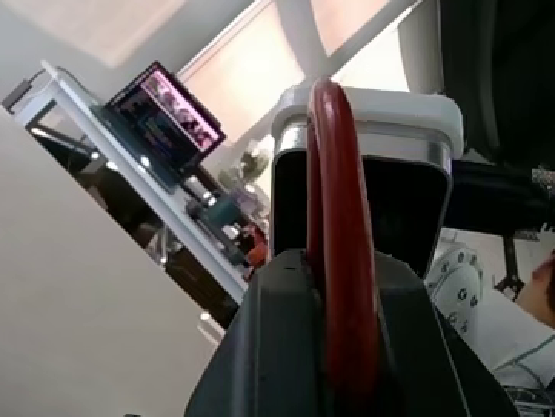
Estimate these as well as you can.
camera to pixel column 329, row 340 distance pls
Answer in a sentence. The distance between the camera and pixel column 329, row 340 comes out to 6.5 centimetres.
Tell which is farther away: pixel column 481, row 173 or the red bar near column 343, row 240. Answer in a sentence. In terms of distance to the camera, between pixel column 481, row 173 and the red bar near column 343, row 240 the larger belongs to pixel column 481, row 173.
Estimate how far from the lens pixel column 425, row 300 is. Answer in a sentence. The distance between the camera and pixel column 425, row 300 comes out to 7.5 centimetres.
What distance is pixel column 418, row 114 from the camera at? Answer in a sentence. Pixel column 418, row 114 is at a depth of 14.2 centimetres.
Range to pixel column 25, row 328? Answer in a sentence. The range from the camera to pixel column 25, row 328 is 30.6 centimetres.
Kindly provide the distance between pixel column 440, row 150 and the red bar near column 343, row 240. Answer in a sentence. The segment joining pixel column 440, row 150 and the red bar near column 343, row 240 has a length of 8.1 centimetres.
